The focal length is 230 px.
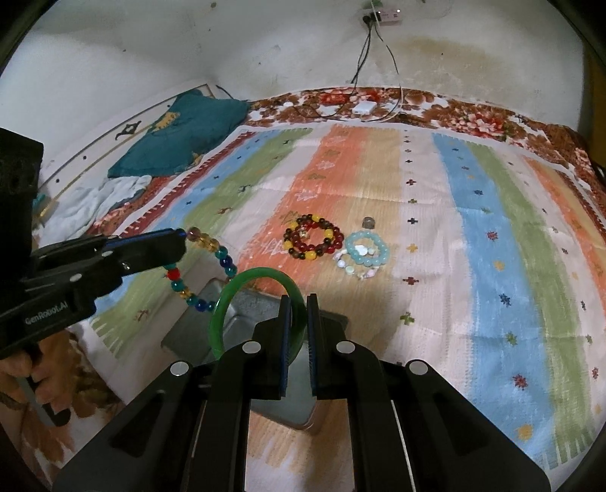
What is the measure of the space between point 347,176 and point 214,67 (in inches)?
46.08

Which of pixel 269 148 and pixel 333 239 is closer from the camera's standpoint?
pixel 333 239

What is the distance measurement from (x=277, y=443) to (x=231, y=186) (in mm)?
492

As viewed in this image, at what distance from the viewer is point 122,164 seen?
63.9 centimetres

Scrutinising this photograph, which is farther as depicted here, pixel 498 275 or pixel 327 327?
pixel 498 275

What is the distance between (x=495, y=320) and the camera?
0.619 feet

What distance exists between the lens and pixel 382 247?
30.2cm

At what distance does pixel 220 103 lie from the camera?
870mm

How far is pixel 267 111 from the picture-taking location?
0.904 m

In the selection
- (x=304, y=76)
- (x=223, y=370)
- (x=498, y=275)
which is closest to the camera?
(x=223, y=370)

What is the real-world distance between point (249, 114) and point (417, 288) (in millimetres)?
1006

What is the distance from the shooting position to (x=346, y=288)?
0.874 ft

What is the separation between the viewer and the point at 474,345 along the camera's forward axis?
176 mm

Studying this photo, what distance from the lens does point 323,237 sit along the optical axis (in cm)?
33.4

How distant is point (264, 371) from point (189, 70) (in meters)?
1.422

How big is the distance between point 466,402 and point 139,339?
0.338 m

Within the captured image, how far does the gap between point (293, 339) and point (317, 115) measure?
896 mm

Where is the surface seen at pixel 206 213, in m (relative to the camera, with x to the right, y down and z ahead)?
(-0.191, -0.069, 0.435)

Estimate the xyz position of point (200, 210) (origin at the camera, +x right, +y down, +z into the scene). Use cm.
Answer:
(-21.0, -7.7, 44.8)

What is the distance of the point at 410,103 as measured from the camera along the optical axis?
71.9cm

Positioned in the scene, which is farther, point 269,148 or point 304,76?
point 304,76

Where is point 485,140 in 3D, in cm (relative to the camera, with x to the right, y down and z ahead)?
(60.3, -35.2, 52.6)

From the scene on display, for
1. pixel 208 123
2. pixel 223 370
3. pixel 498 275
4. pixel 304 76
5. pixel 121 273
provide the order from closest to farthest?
pixel 223 370 < pixel 121 273 < pixel 498 275 < pixel 208 123 < pixel 304 76
